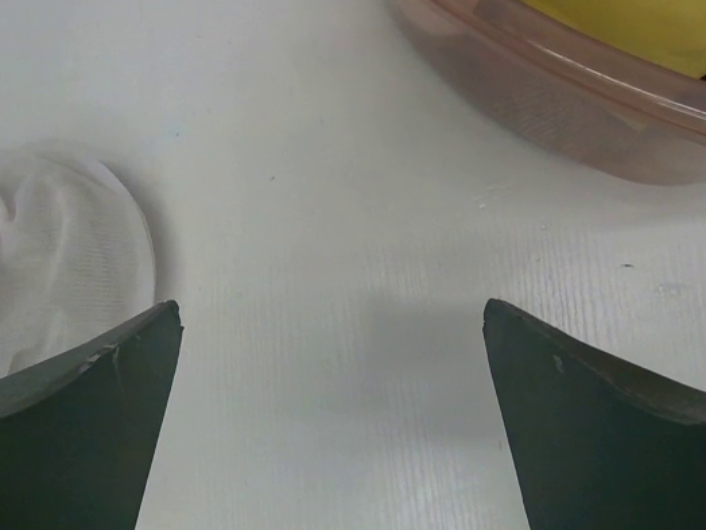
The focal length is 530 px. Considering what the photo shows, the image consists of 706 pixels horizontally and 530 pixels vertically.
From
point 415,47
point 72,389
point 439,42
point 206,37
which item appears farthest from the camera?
point 206,37

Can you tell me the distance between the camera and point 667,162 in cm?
24.9

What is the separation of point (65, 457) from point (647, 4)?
247mm

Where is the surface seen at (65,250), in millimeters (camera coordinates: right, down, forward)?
(-159, -8, 283)

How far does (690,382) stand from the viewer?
0.897ft

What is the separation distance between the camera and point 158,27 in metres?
0.356

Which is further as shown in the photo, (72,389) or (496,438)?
(496,438)

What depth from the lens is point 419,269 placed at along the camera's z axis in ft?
1.002

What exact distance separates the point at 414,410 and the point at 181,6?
307 millimetres

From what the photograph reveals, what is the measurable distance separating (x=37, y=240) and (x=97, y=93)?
0.136 meters

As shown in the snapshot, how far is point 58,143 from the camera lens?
36.5 cm

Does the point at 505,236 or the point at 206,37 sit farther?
the point at 206,37

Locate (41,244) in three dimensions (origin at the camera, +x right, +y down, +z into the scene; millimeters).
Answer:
(-170, -11, 279)

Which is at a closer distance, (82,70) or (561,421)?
(561,421)

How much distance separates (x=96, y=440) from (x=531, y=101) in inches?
9.76

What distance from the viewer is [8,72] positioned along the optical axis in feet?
1.246

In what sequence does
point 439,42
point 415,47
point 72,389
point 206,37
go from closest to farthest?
1. point 72,389
2. point 439,42
3. point 415,47
4. point 206,37

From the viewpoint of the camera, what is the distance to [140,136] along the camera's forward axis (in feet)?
1.152

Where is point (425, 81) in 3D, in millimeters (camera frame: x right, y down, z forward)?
(43, -110, 313)

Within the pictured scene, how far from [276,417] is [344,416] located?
0.041 meters

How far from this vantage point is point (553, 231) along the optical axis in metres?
0.292

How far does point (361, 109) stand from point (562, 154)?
11.9 centimetres

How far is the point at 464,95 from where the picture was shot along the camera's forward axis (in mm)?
308
